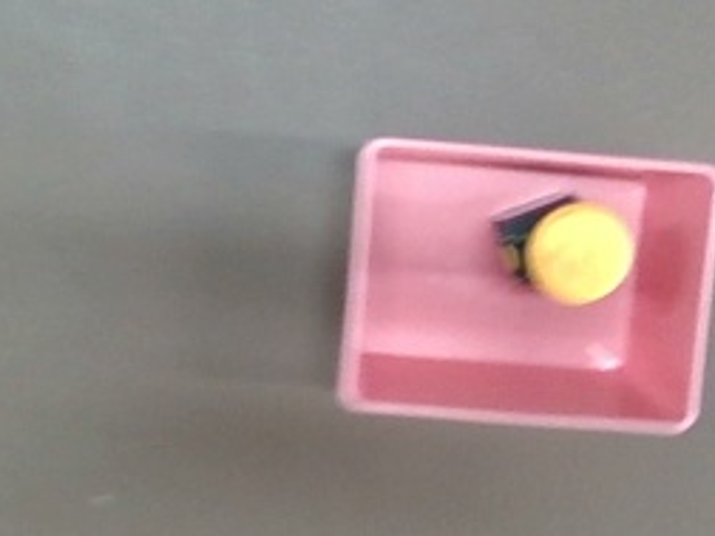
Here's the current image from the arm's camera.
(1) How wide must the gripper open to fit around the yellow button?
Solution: 39 mm.
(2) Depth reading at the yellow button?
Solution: 415 mm.
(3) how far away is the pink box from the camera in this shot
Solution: 504 mm.
